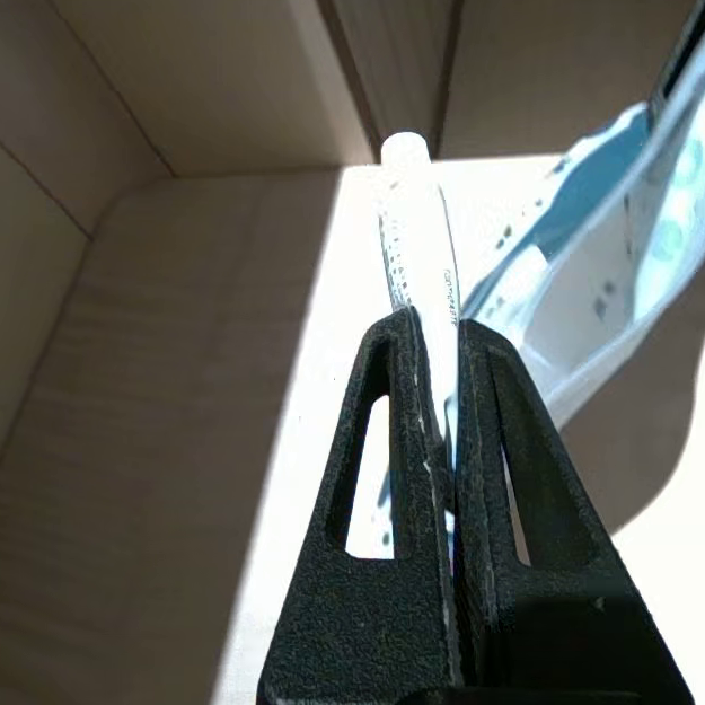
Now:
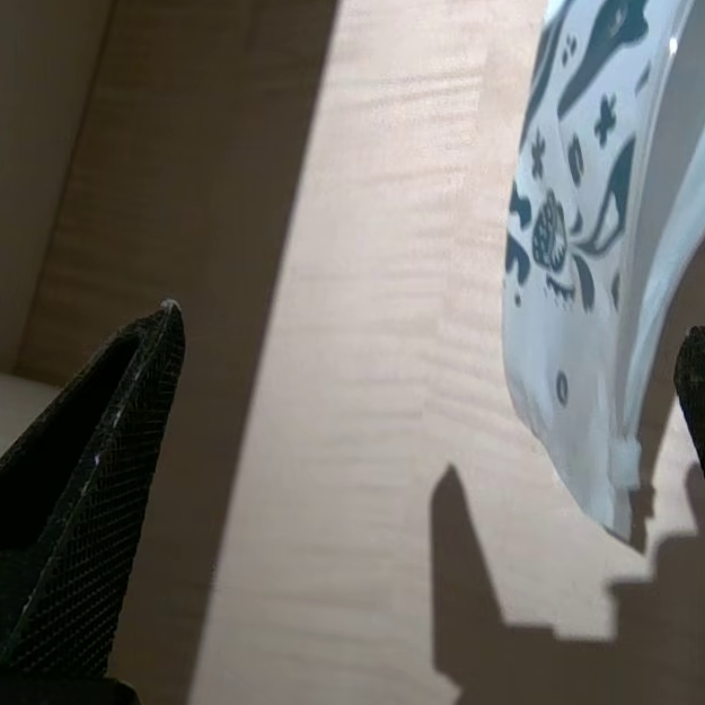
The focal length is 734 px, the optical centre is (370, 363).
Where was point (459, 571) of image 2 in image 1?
out of view
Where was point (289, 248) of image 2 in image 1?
[244, 590]
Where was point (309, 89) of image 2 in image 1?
[272, 409]
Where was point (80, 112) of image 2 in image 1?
[14, 413]
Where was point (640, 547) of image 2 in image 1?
out of view
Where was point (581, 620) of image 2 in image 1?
out of view
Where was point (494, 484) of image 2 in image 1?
out of view
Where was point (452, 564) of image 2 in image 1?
out of view
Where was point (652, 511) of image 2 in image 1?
out of view
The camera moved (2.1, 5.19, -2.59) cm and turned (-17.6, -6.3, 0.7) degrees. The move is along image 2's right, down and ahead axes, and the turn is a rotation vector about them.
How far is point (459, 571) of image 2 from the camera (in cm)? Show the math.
In image 1: out of view, so can't triangulate
Depth by eye ≈ 28.4 cm
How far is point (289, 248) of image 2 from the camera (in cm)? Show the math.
In image 1: (244, 590)
Lens distortion: small
Without the rotation = (244, 590) rotated by (17.6, 6.3, -0.7) degrees = (331, 357)
Parallax in y = 357 − 248 = 109 px
Pixels from centre = 357 − 363 = -6 px
Depth = (focal length × move down − pixels from centre × move ahead) / parallax = (734 × 5.19 − (-6) × (-2.59)) / 109 = (3809.46 − 15.54) / 109 = 3793.92 / 109 = 34.8 cm
